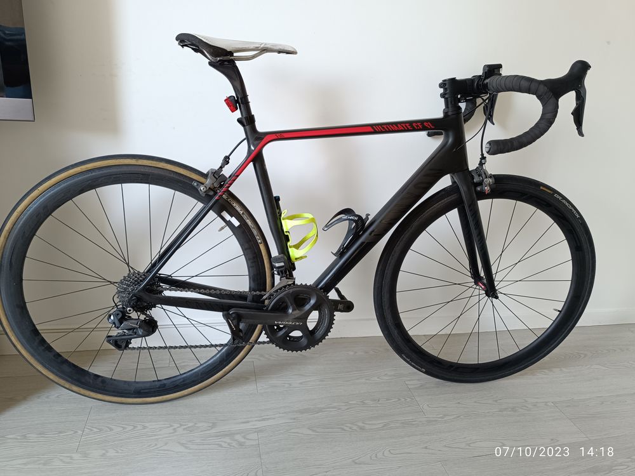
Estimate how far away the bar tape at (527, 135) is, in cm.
101.5
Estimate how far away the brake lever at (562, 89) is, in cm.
94.1
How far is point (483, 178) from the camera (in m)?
1.177
